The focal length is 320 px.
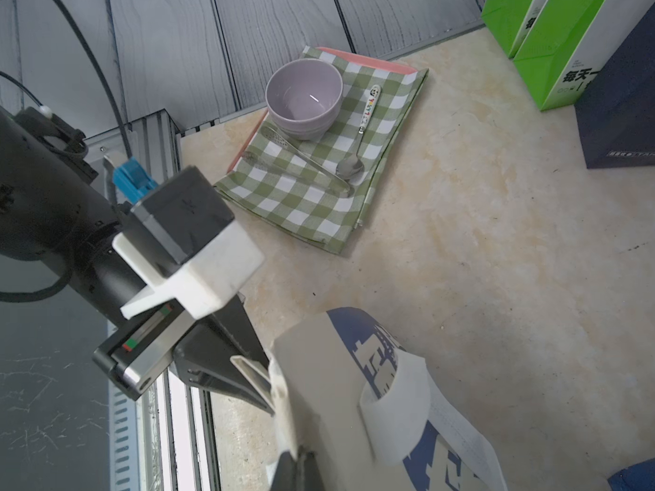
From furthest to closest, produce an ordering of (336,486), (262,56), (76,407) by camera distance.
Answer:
(262,56) → (76,407) → (336,486)

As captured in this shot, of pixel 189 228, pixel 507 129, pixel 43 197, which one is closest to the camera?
pixel 189 228

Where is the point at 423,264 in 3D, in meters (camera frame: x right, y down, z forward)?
(0.120, 0.025, 0.414)

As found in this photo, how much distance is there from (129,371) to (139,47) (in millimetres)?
533

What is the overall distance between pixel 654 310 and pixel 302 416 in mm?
450

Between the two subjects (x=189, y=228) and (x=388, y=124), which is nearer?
(x=189, y=228)

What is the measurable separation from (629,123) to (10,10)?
887 mm

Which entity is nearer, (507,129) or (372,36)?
(507,129)

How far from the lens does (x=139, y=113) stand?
550mm

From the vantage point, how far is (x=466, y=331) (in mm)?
376

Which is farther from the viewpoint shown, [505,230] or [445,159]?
[445,159]

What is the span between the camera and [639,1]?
0.374 m

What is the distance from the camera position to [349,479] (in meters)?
0.088

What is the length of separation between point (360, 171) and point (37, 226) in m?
0.380

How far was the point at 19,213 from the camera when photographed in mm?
138

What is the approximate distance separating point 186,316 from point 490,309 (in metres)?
0.346

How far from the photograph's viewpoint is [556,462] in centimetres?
31.7

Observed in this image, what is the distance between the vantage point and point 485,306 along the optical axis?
1.263 ft

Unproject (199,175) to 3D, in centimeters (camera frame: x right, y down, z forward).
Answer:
(-4.9, -2.4, 11.8)

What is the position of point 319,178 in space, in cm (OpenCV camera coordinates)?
(-1.4, -8.9, 47.3)

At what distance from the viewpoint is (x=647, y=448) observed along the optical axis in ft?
1.042

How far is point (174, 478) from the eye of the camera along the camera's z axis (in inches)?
13.34

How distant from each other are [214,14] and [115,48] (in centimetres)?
16.4
